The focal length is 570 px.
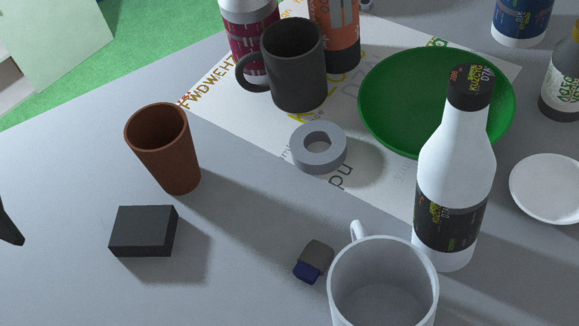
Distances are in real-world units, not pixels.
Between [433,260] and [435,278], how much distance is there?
0.091 metres

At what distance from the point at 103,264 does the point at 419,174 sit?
0.347 meters

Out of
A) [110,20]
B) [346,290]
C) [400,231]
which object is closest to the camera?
[346,290]

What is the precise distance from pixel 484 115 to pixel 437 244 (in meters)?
0.155

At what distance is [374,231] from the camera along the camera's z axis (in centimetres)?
57.8

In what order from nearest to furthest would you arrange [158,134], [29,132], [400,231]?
[400,231] → [158,134] → [29,132]

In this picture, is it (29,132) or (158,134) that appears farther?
(29,132)

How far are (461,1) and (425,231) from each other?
40.6 cm

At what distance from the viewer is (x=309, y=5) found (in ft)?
2.146

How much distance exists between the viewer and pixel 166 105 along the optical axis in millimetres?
595

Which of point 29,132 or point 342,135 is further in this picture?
point 29,132

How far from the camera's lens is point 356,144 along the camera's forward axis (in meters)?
0.648

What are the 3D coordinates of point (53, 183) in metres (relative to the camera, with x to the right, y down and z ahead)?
(-0.281, 0.024, 0.673)

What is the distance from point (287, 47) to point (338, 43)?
0.205 feet

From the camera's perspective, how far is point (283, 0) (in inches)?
32.36

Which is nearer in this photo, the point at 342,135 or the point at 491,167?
the point at 491,167

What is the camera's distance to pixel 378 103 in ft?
2.156

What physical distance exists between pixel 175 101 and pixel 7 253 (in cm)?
26.4

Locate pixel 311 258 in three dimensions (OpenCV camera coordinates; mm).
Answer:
(22, 92, 549)

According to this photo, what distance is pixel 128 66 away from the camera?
2059 millimetres

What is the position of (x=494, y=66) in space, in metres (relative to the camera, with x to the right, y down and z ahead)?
(0.229, -0.107, 0.632)

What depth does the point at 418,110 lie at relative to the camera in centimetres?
66.1

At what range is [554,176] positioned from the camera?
58.4cm
